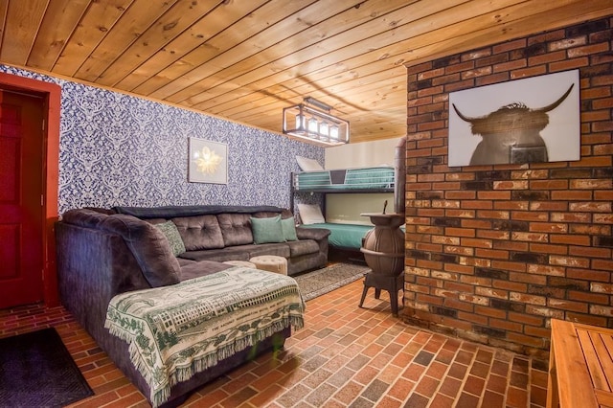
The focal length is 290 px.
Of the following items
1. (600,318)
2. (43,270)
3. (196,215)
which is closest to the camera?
(600,318)

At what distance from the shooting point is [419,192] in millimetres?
2602

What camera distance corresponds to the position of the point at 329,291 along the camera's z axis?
3514mm

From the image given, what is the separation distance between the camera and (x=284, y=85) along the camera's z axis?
3260mm

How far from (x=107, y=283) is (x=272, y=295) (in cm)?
104

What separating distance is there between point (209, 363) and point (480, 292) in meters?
2.05

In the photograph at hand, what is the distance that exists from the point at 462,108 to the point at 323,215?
4.31 meters

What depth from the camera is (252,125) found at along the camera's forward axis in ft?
16.6

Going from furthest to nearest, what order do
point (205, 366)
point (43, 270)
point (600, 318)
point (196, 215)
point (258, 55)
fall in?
point (196, 215) → point (43, 270) → point (258, 55) → point (600, 318) → point (205, 366)

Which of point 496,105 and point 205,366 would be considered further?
point 496,105

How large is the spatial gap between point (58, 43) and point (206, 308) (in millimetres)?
2519

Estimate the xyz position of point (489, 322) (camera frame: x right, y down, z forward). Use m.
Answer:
(1.43, 0.92, 2.26)

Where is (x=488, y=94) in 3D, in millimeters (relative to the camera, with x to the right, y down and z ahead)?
(1410, -852, 2250)

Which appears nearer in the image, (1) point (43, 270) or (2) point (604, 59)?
(2) point (604, 59)

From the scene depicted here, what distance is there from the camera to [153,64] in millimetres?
2756

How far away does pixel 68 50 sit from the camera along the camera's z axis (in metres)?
2.49

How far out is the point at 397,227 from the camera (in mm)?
2914

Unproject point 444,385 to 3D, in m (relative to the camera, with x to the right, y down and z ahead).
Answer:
(0.84, 1.11, 1.77)

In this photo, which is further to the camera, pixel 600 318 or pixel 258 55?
pixel 258 55

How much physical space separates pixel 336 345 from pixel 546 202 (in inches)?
72.5

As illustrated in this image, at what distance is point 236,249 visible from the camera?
374 centimetres

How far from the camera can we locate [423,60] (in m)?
2.56

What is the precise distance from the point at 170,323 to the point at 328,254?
3922 mm
